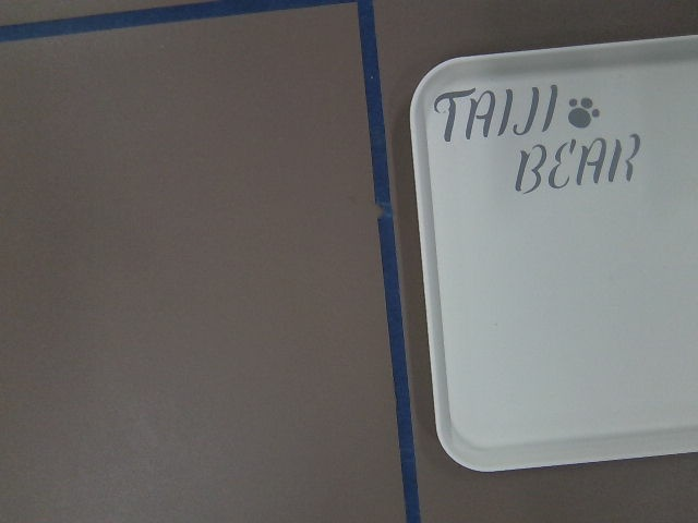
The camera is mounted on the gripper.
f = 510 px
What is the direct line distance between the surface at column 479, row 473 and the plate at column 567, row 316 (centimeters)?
12.3
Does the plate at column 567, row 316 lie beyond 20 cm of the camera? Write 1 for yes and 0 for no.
1
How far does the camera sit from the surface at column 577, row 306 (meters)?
0.335
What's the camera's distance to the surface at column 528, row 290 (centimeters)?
33.4
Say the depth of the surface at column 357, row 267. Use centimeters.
33.5
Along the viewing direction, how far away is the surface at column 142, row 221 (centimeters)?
33.4
